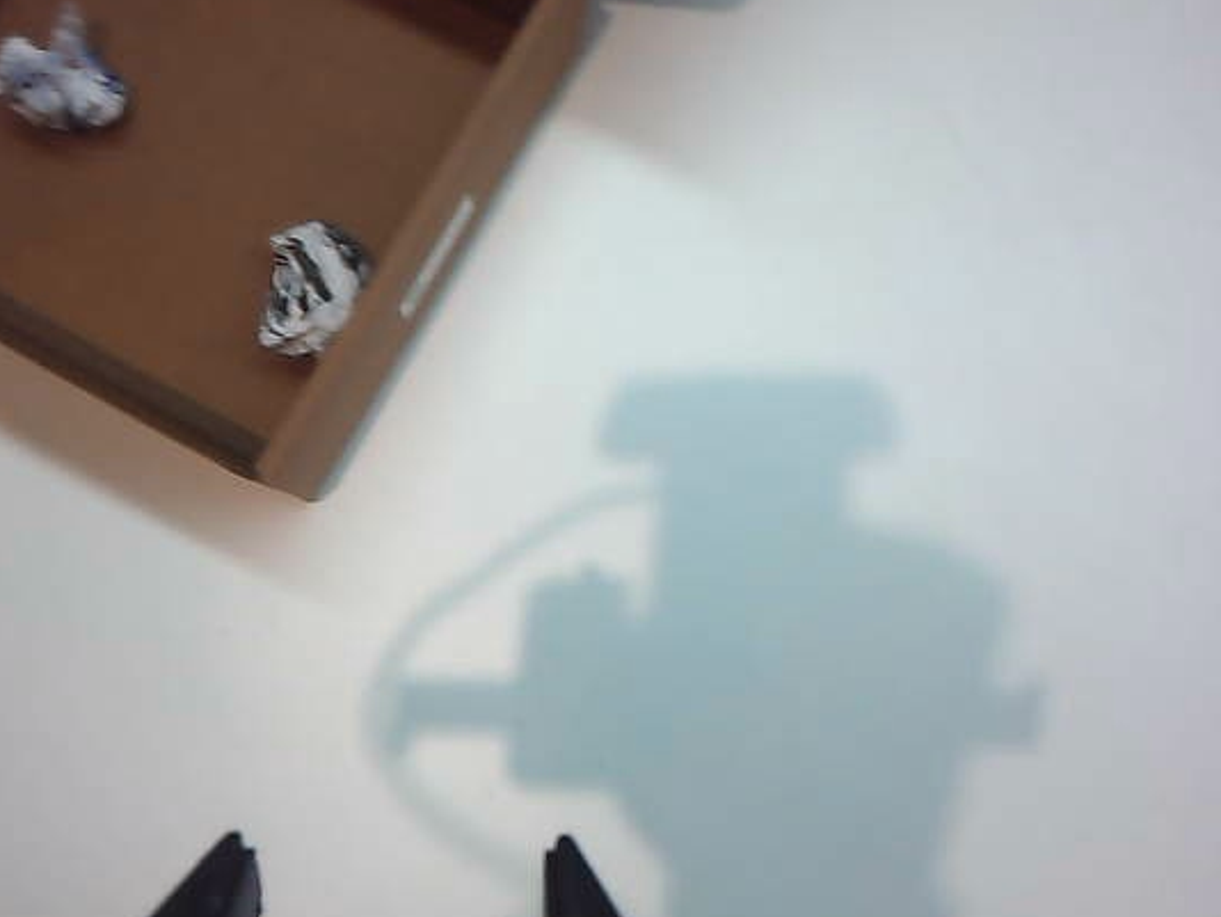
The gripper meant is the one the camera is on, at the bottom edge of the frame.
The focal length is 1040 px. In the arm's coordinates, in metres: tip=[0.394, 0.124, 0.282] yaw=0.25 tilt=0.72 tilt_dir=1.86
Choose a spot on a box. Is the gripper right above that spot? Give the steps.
Box: pixel (355, 76)
Going straight down, the gripper lands at: (509, 714)
Offset right in the picture ≈ -0.057 m
Offset up in the picture ≈ 0.220 m
Picture right, in the arm's axes = (cos(yaw), sin(yaw)) = (cos(0.25), sin(0.25)) = (0.969, 0.247)
Picture up, in the arm's axes = (-sin(yaw), cos(yaw)) = (-0.247, 0.969)
Move = offset right × picture right + offset up × picture up = -0.057 × (0.969, 0.247) + 0.220 × (-0.247, 0.969) = (-0.110, 0.199) m
Goal = tip + move = (0.394, 0.124) + (-0.110, 0.199) = (0.284, 0.323) m
Length of the move = √((-0.110)² + 0.199²) = 0.227 m
Lined up (within 0.02 m)? 0.227 ≥ 0.02, so no
